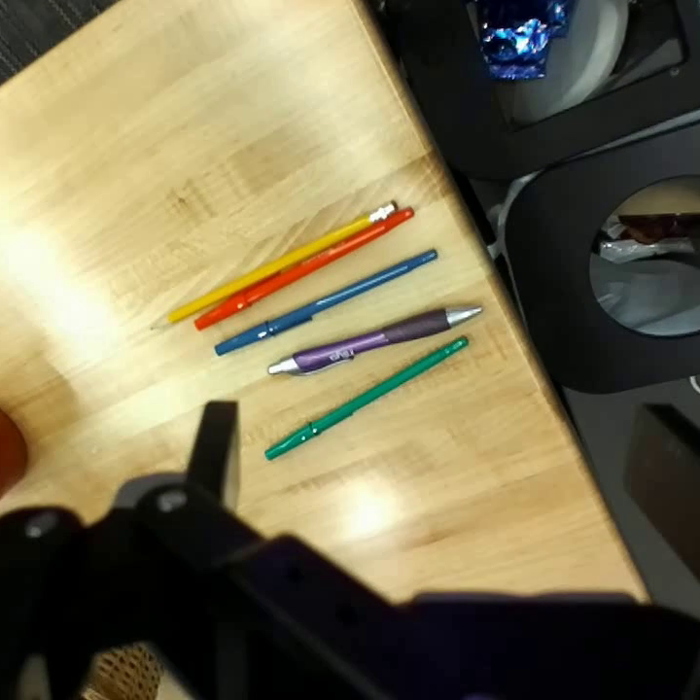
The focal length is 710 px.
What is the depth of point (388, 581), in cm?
50.4
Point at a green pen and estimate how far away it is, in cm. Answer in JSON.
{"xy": [423, 366], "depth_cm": 43.5}
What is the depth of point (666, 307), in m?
0.912
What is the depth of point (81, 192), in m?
0.445
